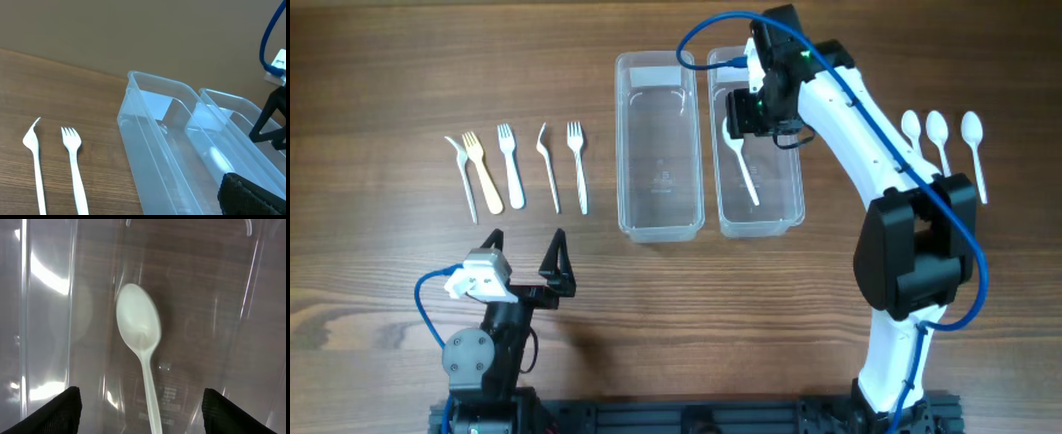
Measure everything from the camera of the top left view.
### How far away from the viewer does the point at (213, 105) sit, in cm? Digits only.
47.1

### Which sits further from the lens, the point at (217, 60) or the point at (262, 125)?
point at (217, 60)

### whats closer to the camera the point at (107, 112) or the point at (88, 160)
point at (88, 160)

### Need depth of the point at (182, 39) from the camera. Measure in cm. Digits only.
63.6

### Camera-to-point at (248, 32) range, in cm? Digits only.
66.5

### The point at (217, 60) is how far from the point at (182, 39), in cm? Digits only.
12.5

